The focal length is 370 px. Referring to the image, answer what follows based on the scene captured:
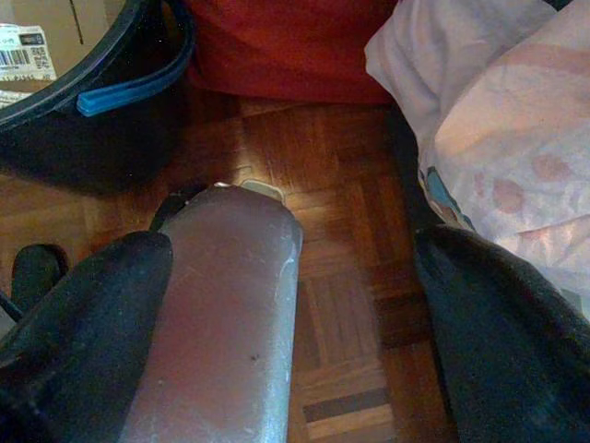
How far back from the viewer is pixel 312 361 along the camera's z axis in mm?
609

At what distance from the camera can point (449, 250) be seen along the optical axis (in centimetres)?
8.5

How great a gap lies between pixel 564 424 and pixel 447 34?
0.270 meters

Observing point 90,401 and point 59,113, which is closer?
point 90,401

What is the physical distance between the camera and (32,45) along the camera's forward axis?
15.73 inches

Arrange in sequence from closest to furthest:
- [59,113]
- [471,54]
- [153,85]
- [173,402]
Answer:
[173,402] < [471,54] < [59,113] < [153,85]

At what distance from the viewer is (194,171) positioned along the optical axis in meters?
0.603

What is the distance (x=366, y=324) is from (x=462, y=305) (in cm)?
56.1

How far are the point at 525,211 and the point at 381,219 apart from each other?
1.380 ft

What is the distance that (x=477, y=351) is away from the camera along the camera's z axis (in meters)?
0.073

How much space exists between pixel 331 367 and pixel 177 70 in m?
0.492

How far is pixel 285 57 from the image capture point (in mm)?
493

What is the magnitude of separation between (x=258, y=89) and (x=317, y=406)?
0.514m

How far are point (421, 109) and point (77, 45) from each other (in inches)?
14.31

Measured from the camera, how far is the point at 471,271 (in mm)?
75

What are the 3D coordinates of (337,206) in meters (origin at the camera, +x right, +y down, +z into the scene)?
(0.069, -0.018, 0.612)

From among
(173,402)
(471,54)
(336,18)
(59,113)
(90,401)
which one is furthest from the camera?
(336,18)

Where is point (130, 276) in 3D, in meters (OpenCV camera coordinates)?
(-0.035, 0.012, 0.078)

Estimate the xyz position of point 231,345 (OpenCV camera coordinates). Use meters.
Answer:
(-0.018, 0.037, 0.108)

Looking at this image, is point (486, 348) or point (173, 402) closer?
point (486, 348)

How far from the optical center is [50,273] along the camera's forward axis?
555 mm

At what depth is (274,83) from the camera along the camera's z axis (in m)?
0.556

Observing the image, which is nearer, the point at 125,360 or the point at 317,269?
the point at 125,360
